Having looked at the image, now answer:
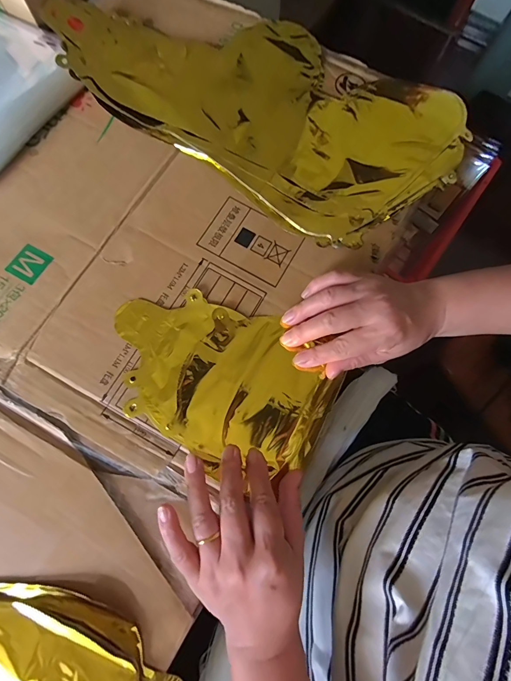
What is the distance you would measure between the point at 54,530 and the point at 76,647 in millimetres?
81

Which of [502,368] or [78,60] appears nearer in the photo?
[78,60]

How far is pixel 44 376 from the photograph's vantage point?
1.009 feet

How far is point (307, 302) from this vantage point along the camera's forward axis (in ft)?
1.010

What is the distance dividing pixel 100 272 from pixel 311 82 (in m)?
0.332

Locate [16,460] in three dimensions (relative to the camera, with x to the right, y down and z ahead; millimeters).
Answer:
(-199, 100, 288)

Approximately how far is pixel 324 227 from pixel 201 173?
0.463 ft

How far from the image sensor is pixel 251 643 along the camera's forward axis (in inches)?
9.44

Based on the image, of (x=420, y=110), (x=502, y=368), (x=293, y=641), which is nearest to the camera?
(x=293, y=641)

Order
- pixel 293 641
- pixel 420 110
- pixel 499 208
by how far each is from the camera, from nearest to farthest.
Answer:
pixel 293 641 → pixel 420 110 → pixel 499 208

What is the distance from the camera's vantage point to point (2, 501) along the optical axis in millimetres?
279

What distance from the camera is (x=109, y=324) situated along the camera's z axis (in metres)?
0.319

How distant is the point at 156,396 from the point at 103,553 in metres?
0.127

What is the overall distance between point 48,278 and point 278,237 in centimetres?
22.6

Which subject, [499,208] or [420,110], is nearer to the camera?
[420,110]

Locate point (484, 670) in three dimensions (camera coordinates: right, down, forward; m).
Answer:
(0.117, 0.169, 0.169)

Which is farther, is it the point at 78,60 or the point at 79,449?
the point at 78,60

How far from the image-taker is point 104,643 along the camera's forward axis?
0.792 feet

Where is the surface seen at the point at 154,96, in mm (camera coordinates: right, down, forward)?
(-110, -267, 385)

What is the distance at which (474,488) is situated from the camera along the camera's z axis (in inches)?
10.38

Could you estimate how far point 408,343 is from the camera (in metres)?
0.295

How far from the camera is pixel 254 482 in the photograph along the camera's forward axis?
0.270 metres

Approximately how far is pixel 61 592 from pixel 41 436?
12.0 cm
